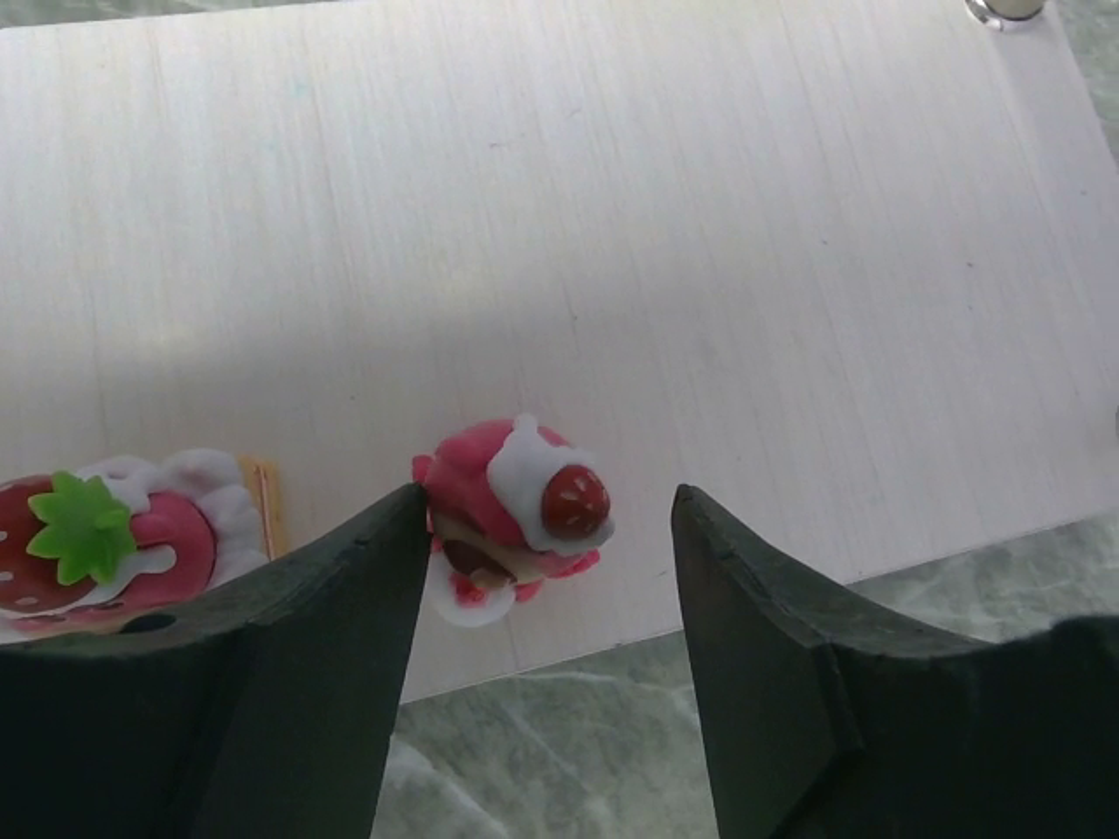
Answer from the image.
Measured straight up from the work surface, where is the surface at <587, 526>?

Approx. 0.055 meters

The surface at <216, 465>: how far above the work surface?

Approx. 0.029 meters

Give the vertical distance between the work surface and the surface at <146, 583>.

Approx. 0.049 meters

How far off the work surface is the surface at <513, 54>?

Approx. 0.000 meters

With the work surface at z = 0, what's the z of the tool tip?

Approx. 0.035 meters

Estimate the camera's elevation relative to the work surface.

Approx. 0.184 meters

